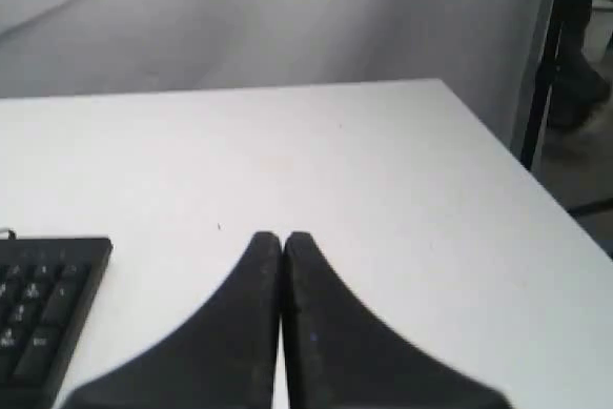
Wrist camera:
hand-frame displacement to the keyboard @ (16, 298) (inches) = 7 to the left / 6 down / 8 forward
